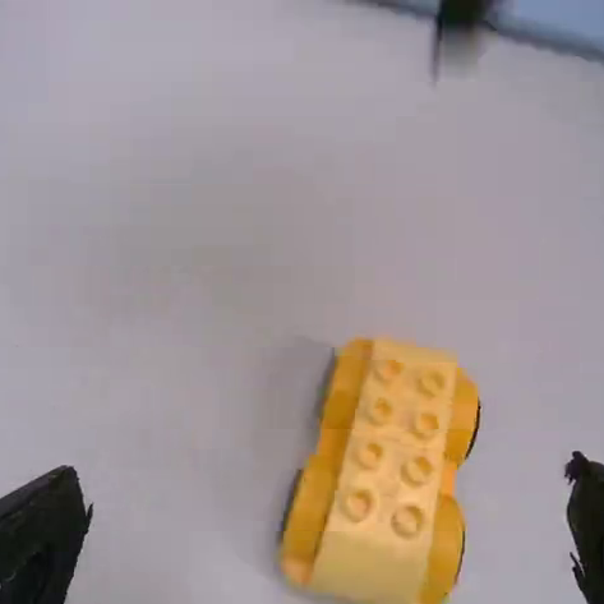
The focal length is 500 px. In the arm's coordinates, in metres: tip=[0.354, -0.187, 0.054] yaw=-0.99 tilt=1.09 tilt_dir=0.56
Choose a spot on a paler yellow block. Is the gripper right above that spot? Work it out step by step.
Paler yellow block: pixel (374, 524)
Where the gripper would land: (319, 553)
Error right in the image ≈ 0.016 m
Error up in the image ≈ 0.008 m
Image right, in the arm's axes = (cos(yaw), sin(yaw)) = (cos(-0.99), sin(-0.99)) = (0.549, -0.836)
Image up, in the arm's axes = (-sin(yaw), cos(yaw)) = (0.836, 0.549)
Move = error right · image right + error up · image up = 0.016 · (0.549, -0.836) + 0.008 · (0.836, 0.549) = (0.015, -0.009) m
Goal = tip + move = (0.354, -0.187) + (0.015, -0.009) = (0.369, -0.196) m
Length of the move = √(0.015² + (-0.009)²) = 0.017 m
Lined up (within 0.02 m)? 0.017 < 0.02, so yes
